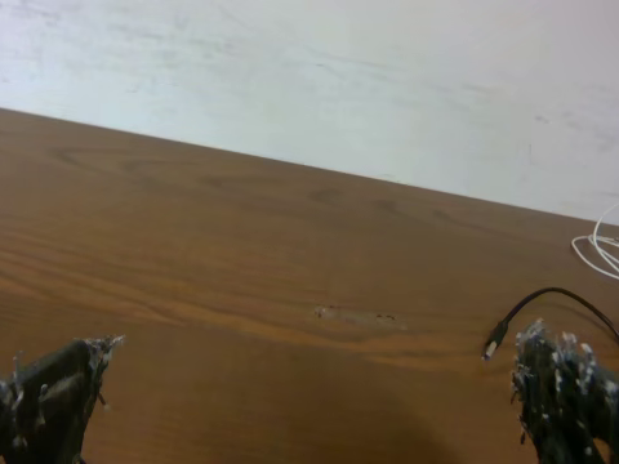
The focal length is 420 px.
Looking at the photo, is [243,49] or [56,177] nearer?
[56,177]

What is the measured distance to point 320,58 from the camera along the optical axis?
0.54m

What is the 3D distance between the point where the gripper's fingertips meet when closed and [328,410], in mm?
204

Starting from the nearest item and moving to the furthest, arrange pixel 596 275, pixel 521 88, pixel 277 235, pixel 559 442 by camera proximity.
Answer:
pixel 559 442
pixel 277 235
pixel 596 275
pixel 521 88

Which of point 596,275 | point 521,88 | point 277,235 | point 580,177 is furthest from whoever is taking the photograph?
point 580,177

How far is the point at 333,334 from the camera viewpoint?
1.114 ft

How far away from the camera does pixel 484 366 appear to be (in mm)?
339

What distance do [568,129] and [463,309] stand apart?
342 millimetres

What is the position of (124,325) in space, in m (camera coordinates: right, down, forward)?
(-0.139, 0.070, 0.310)

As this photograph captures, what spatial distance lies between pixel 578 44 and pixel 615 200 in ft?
0.79

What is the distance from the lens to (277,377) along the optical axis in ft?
0.97

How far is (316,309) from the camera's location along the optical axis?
0.36 meters

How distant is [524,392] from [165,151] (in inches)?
22.20

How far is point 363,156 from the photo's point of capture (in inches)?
23.89

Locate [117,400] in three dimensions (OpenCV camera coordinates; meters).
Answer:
(-0.120, 0.105, 0.258)

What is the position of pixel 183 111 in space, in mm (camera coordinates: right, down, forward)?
(-179, -172, 591)

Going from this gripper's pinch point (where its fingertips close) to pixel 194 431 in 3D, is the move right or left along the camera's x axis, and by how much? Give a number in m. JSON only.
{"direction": "left", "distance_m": 0.068}

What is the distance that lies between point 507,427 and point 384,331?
10.9 cm

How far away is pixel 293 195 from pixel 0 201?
0.32 metres

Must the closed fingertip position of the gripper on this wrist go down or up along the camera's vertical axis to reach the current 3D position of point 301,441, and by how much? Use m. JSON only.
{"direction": "down", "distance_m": 0.095}

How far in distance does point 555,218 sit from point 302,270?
1.390 ft

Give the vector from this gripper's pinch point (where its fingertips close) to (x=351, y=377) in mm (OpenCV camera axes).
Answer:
(33, 72, 212)

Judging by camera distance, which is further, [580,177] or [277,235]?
[580,177]

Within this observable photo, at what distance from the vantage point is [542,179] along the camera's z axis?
1.994ft

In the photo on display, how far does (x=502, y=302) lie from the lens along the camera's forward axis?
1.368ft

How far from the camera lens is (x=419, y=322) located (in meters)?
0.37

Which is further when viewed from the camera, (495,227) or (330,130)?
(330,130)
